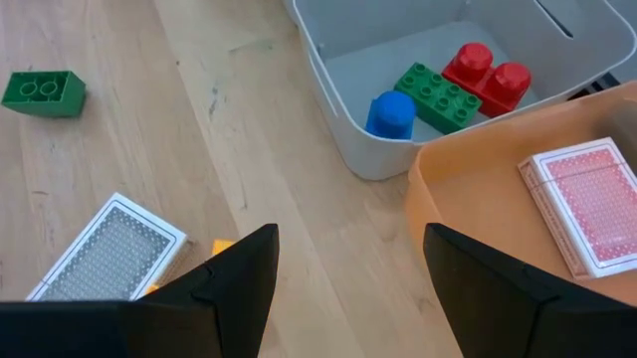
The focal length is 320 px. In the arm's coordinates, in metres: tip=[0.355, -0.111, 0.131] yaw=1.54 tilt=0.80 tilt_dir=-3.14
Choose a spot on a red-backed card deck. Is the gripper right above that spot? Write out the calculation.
Red-backed card deck: at (582, 203)
Where the gripper would land: (340, 284)
Error right in the picture: about 0.170 m
Error up in the picture: about 0.051 m
Picture right, in the arm's axes = (cos(yaw), sin(yaw)) = (cos(1.54), sin(1.54)) = (0.031, 1.000)
Picture up, in the arm's axes = (-sin(yaw), cos(yaw)) = (-1.000, 0.031)
Move = error right * picture right + error up * picture up = 0.170 * (0.031, 1.000) + 0.051 * (-1.000, 0.031) = (-0.046, 0.172) m
Target = tip + move = (0.355, -0.111) + (-0.046, 0.172) = (0.309, 0.061) m
Distance to move = sqrt((-0.046)^2 + 0.172^2) = 0.178 m
Lined up (within 0.02 m)? 0.178 >= 0.02, so no
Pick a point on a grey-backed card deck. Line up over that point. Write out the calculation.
Grey-backed card deck: at (105, 250)
Where the gripper would land: (340, 284)
Error right in the picture: about -0.159 m
Error up in the picture: about 0.018 m
Picture right, in the arm's axes = (cos(yaw), sin(yaw)) = (cos(1.54), sin(1.54)) = (0.031, 1.000)
Picture up, in the arm's axes = (-sin(yaw), cos(yaw)) = (-1.000, 0.031)
Move = error right * picture right + error up * picture up = -0.159 * (0.031, 1.000) + 0.018 * (-1.000, 0.031) = (-0.023, -0.158) m
Target = tip + move = (0.355, -0.111) + (-0.023, -0.158) = (0.332, -0.269) m
Distance to move = sqrt((-0.023)^2 + (-0.158)^2) = 0.160 m
Lined up before the move (within 0.02 m)? 0.160 >= 0.02, so no
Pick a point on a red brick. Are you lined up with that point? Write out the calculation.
Red brick: at (488, 74)
Where the gripper would land: (340, 284)
Error right in the picture: about 0.123 m
Error up in the picture: about 0.160 m
Picture right, in the arm's axes = (cos(yaw), sin(yaw)) = (cos(1.54), sin(1.54)) = (0.031, 1.000)
Picture up, in the arm's axes = (-sin(yaw), cos(yaw)) = (-1.000, 0.031)
Move = error right * picture right + error up * picture up = 0.123 * (0.031, 1.000) + 0.160 * (-1.000, 0.031) = (-0.156, 0.128) m
Target = tip + move = (0.355, -0.111) + (-0.156, 0.128) = (0.199, 0.017) m
Distance to move = sqrt((-0.156)^2 + 0.128^2) = 0.202 m
Lined up (within 0.02 m)? 0.202 >= 0.02, so no
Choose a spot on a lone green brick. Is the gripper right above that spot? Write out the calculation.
Lone green brick: at (43, 91)
Where the gripper would land: (340, 284)
Error right in the picture: about -0.241 m
Error up in the picture: about 0.146 m
Picture right, in the arm's axes = (cos(yaw), sin(yaw)) = (cos(1.54), sin(1.54)) = (0.031, 1.000)
Picture up, in the arm's axes = (-sin(yaw), cos(yaw)) = (-1.000, 0.031)
Move = error right * picture right + error up * picture up = -0.241 * (0.031, 1.000) + 0.146 * (-1.000, 0.031) = (-0.153, -0.236) m
Target = tip + move = (0.355, -0.111) + (-0.153, -0.236) = (0.202, -0.347) m
Distance to move = sqrt((-0.153)^2 + (-0.236)^2) = 0.281 m
Lined up (within 0.02 m)? 0.281 >= 0.02, so no
